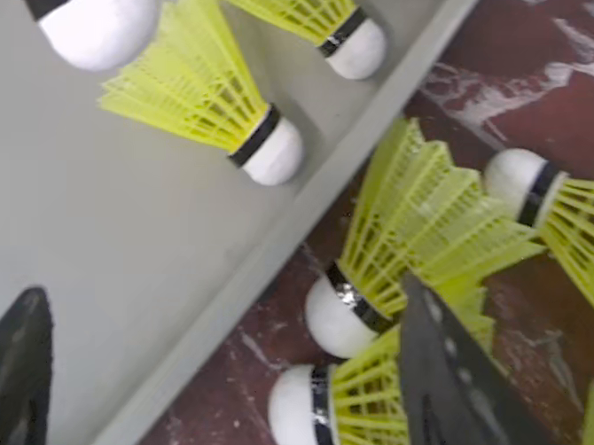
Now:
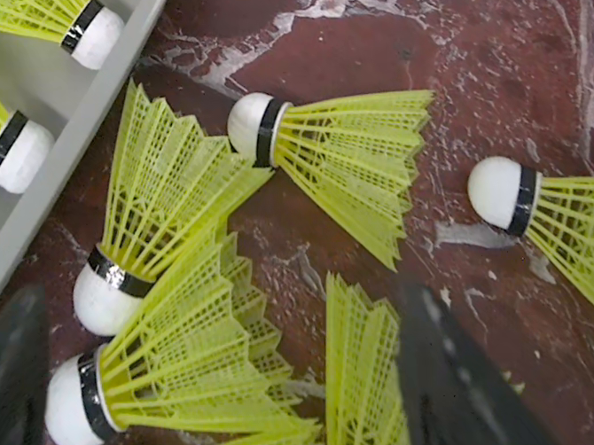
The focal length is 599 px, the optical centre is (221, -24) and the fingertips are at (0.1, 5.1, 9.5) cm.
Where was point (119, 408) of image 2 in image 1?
[348, 439]
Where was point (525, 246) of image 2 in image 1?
out of view
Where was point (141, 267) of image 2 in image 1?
[383, 302]
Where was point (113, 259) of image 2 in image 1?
[354, 283]
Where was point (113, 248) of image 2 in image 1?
[356, 273]
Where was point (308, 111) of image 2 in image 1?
[592, 190]
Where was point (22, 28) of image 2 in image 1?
[285, 22]
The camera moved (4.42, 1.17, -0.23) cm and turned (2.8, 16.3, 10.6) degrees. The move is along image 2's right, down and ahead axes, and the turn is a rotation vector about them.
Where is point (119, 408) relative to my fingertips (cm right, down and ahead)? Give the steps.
Same point in image 1: (348, 439)
Lens distortion: small
Without the rotation = (348, 439) rotated by (-2.8, -16.3, -10.6) degrees = (263, 452)
Shift in x = 263 - 119 = 144 px
Pixels from centre = 263 - 221 = 42 px
Depth = (focal length · move right - pixels from centre · move ahead) / shift = (599 · 4.42 - 42 · (-0.23)) / 144 = (2647.58 - (-9.66)) / 144 = 2657.24 / 144 = 18.5 cm
Right of the camera ≈ -3.2 cm
Down from the camera ≈ 12.5 cm
Offset = (right, down, depth) - fingertips = (-3.2, 12.5, 18.5) - (0.1, 5.1, 9.5) = (-3.3, 7.4, 9.0) cm
Would closing now pinch that exact spot? no
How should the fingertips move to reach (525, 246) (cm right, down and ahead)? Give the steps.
Same point in image 1: out of view, so can't triangulate
Estimated depth ≈ 24.9 cm
Right of the camera ≈ 12.7 cm
Down from the camera ≈ 10.5 cm
Offset = (right, down, depth) - fingertips = (12.7, 10.5, 24.9) - (0.1, 5.1, 9.5) = (12.6, 5.4, 15.4) cm
Would closing now pinch that exact spot? no
